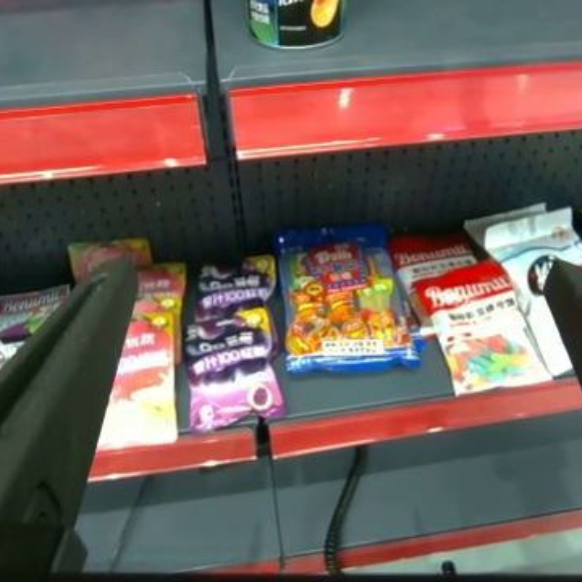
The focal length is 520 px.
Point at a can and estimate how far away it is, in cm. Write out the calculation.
Location: (285, 33)
Edge pixels: (249, 24), (341, 24)
Apparent size = 341 - 249 = 92 px
Actual size: about 6.0 cm
Distance = focal length * actual size / apparent size = 520 * 6.0 / 92 = 33.9 cm
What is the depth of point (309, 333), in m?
0.658
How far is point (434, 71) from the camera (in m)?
0.306
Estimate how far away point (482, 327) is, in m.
0.669
